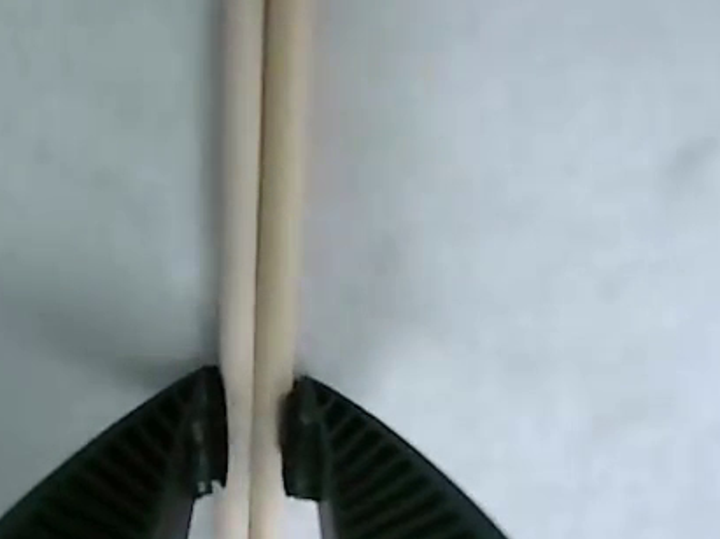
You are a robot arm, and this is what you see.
Q1. Say the depth of the spot at (501,342). Give it in cm. A rough figure will do.
A1. 14 cm

Q2. What's the depth of the spot at (675,32) in this frame in cm? A rough figure will do.
A2. 13 cm

Q3. How distant is the spot at (491,83) from the spot at (414,343) in cm? A rough figure will do.
A3. 5 cm

Q4. Depth estimate for the spot at (491,83), please. Give it in cm. A rough figure will do.
A4. 13 cm

